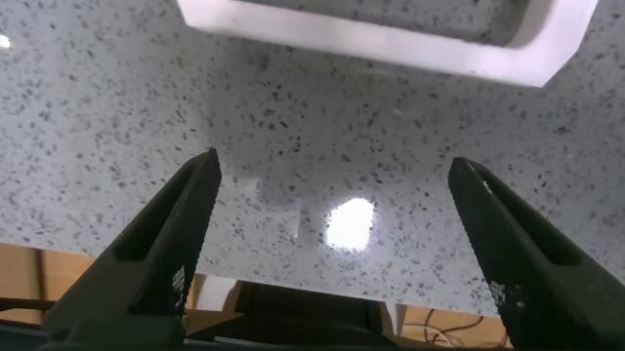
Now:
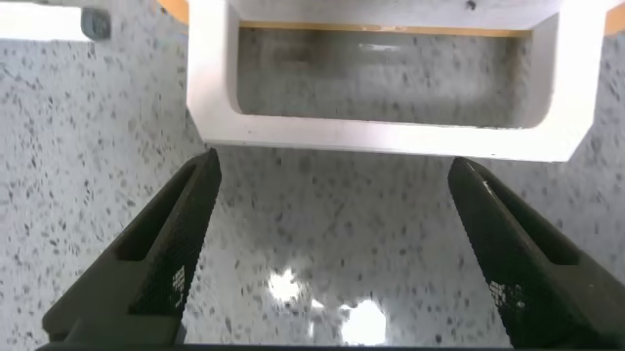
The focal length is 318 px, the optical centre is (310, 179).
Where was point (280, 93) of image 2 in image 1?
out of view
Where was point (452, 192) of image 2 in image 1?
on the gripper
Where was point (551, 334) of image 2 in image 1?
on the gripper
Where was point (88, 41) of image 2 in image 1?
out of view
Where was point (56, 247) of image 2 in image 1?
out of view
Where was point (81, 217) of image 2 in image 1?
out of view
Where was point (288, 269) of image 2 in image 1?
out of view
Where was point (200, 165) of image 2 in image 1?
on the gripper
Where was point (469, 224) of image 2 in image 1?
on the gripper
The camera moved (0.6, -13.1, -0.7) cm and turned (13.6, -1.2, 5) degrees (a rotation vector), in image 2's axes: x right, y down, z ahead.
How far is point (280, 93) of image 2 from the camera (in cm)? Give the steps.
In image 1: out of view, so can't triangulate
Depth ~ 15.6 cm
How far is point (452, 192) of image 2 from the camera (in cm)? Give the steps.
In image 1: it moves with the camera, so can't triangulate
Depth ~ 12.3 cm
